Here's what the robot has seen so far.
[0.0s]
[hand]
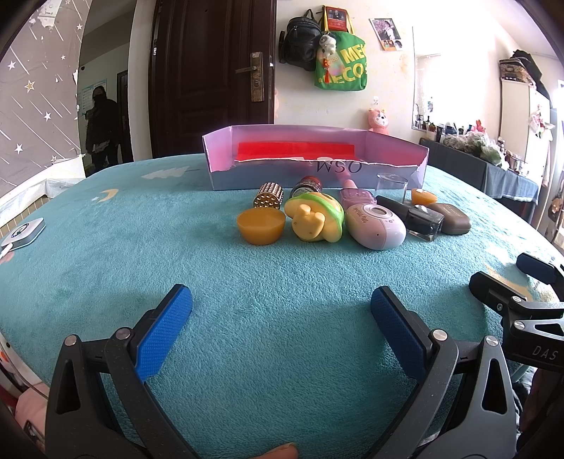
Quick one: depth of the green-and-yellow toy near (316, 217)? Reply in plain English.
The depth is 145 mm.

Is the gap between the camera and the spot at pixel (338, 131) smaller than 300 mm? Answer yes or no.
no

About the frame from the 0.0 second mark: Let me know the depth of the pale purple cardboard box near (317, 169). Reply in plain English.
Close to 247 mm.

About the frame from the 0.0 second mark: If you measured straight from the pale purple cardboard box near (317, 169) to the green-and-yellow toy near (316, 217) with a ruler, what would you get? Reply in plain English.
That's roughly 120 mm.

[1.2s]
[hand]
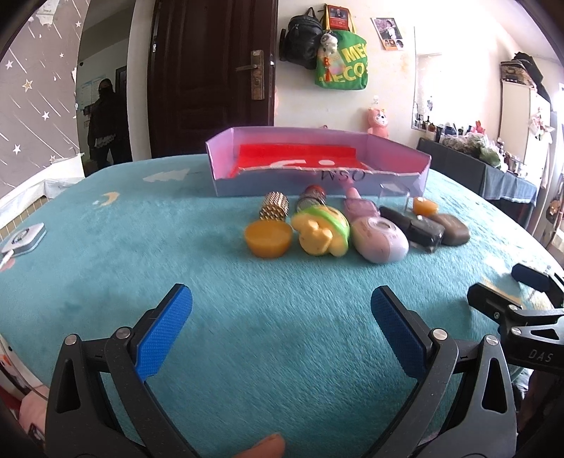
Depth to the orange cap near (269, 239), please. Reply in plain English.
Its depth is about 157 mm.

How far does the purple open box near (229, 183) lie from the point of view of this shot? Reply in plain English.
Somewhere near 245 mm.

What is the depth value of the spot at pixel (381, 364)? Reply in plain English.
Maybe 86 mm.

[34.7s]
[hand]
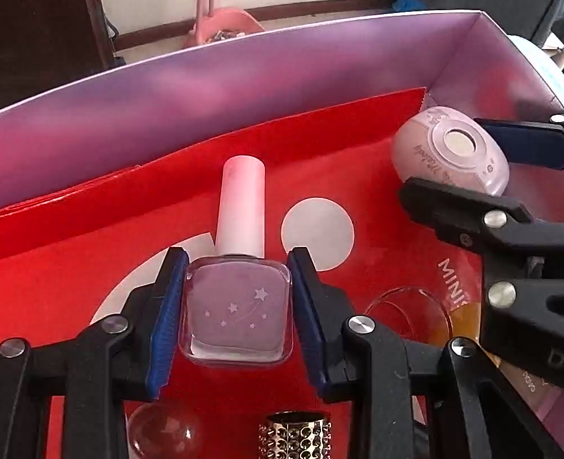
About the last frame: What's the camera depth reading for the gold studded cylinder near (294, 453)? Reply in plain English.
Roughly 101 mm.

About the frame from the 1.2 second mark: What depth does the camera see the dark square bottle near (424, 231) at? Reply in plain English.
167 mm from the camera.

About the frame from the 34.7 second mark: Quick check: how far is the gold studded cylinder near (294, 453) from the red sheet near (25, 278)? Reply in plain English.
About 124 mm apart.

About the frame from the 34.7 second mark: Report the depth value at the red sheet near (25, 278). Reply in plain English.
About 116 mm.

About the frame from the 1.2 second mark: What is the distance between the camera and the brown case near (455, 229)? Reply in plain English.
173 mm, roughly.

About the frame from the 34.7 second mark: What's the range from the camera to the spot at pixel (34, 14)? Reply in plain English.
I'd say 507 mm.

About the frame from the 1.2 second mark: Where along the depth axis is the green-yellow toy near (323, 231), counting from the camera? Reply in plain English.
149 mm from the camera.

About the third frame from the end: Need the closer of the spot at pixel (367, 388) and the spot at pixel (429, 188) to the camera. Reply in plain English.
The spot at pixel (367, 388) is in front.

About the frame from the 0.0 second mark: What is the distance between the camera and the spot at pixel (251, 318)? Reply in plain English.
That's 102 mm.

